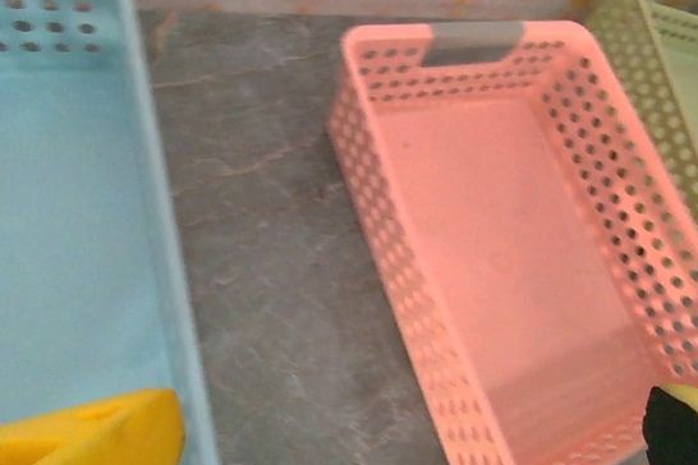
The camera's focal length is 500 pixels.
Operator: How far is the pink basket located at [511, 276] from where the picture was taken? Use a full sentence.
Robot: The pink basket located at [511, 276] lies at roughly 36.9 cm from the camera.
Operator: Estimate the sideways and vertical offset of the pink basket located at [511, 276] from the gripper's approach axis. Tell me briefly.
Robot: Shift 7.5 cm right and 12.2 cm down.
